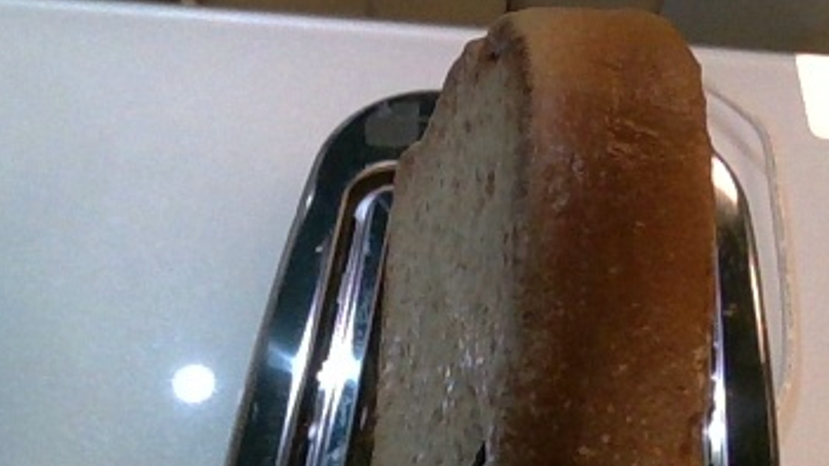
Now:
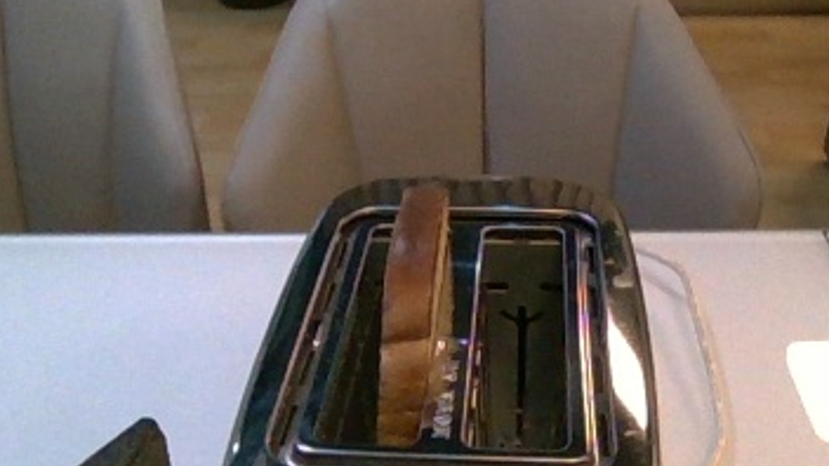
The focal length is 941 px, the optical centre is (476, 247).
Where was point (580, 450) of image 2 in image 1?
out of view
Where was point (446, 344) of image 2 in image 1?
out of view
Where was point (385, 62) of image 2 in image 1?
out of view
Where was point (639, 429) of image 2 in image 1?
out of view
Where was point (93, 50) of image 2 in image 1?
out of view
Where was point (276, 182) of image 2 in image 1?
out of view
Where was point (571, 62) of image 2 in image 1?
out of view
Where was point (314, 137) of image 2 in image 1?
out of view
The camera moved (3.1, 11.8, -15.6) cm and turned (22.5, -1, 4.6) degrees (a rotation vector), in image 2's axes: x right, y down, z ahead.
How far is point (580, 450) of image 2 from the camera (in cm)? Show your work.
Same point in image 1: out of view, so can't triangulate
Depth by eye ≈ 31.9 cm
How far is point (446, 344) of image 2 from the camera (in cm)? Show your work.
Same point in image 1: out of view, so can't triangulate
Depth by eye ≈ 36.8 cm
